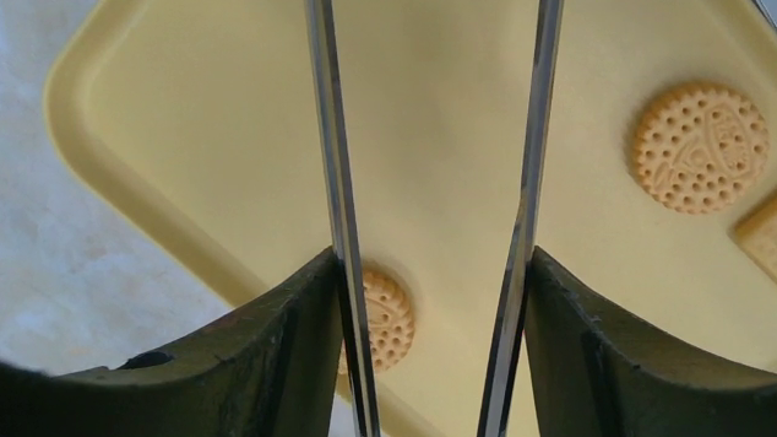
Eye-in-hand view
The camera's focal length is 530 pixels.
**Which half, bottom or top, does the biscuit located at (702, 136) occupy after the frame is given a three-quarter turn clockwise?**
top

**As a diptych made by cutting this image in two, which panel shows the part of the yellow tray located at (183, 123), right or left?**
left

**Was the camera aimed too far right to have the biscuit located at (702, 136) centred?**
no

